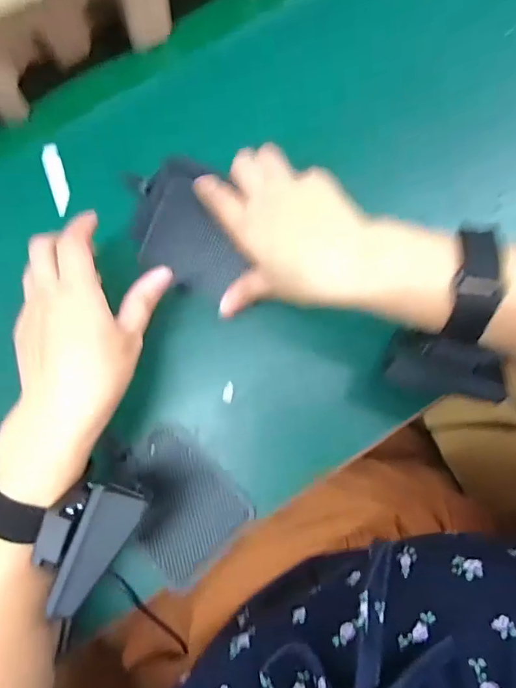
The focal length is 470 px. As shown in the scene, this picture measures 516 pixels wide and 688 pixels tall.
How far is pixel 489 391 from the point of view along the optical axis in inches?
11.12

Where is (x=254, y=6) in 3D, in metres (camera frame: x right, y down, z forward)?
(-0.003, -0.303, 0.425)

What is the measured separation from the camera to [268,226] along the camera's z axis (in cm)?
29.5

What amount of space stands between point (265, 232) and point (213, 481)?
17.9 centimetres

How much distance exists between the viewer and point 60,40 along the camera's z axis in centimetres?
39.0

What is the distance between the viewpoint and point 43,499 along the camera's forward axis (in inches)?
9.56

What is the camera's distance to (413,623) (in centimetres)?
21.1

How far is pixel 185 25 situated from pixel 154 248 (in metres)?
0.21

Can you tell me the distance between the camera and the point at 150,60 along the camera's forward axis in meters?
0.43

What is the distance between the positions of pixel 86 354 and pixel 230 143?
0.29m

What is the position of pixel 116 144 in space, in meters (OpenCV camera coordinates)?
(-0.131, -0.184, 0.435)

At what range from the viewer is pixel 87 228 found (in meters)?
0.30

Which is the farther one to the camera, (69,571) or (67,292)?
(67,292)

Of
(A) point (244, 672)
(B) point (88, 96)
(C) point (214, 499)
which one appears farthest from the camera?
(B) point (88, 96)

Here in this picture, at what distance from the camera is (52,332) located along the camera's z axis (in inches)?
10.75

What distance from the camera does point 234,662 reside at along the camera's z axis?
0.23 meters

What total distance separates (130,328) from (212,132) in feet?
0.86

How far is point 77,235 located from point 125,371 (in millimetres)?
90

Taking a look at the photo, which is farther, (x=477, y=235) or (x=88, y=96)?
(x=88, y=96)

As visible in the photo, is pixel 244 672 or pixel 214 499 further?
pixel 214 499

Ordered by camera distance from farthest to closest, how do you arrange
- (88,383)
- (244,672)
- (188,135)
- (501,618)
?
(188,135) > (88,383) > (244,672) > (501,618)

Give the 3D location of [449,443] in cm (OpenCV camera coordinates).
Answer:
(18.0, 9.3, 44.3)

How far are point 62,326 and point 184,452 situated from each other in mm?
128
